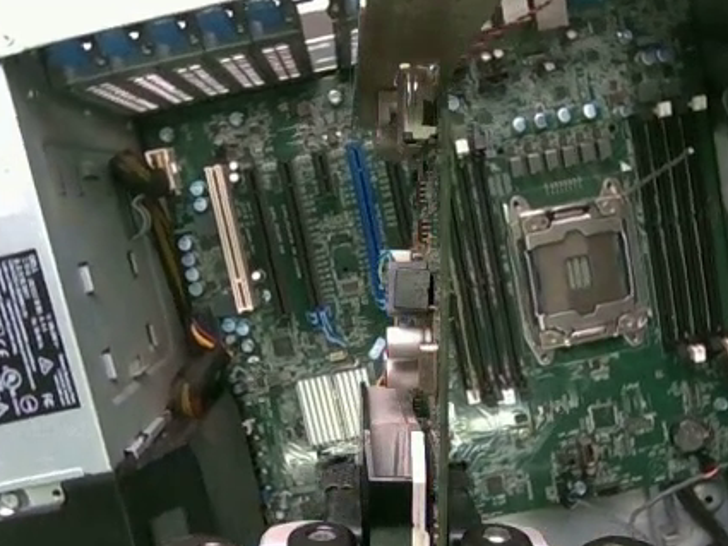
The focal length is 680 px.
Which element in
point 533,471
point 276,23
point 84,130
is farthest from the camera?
point 533,471

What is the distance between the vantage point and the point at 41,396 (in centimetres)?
26.1

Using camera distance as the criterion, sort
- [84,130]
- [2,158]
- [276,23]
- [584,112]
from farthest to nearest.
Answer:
[584,112] → [84,130] → [276,23] → [2,158]

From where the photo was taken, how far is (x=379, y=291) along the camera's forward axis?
0.400 m

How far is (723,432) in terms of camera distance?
1.366 ft

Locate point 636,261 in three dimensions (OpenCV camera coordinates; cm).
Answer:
(16.2, -0.7, 40.2)

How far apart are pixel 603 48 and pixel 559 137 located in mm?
56

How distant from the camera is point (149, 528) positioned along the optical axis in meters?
0.275

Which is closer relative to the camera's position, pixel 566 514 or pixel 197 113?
pixel 197 113

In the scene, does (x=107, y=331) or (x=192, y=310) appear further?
(x=192, y=310)

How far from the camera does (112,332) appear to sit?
0.974 ft

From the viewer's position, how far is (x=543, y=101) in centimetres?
39.3

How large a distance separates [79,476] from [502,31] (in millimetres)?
307

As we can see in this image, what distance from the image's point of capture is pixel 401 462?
13.4cm

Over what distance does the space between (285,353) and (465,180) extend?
148mm

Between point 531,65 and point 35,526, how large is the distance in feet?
1.123

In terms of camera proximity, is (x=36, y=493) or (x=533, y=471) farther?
(x=533, y=471)

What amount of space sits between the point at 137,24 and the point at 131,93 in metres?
0.085

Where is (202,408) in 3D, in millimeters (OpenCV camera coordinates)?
(-82, 69, 341)

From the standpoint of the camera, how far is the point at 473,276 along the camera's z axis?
40.2cm

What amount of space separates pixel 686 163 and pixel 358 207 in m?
0.193

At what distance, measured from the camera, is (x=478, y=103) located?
0.393 meters

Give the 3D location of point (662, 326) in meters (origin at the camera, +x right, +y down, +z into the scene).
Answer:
(0.179, 0.032, 0.405)
